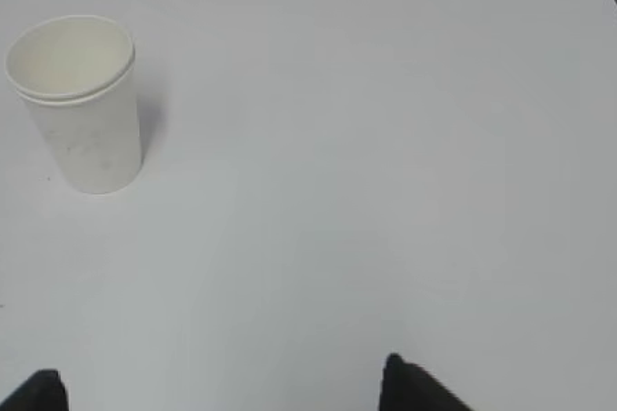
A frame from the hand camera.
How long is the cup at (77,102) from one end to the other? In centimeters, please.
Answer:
10.1 cm.
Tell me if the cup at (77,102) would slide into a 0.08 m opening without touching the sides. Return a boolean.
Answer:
True
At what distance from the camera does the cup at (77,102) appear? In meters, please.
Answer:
0.362 m.
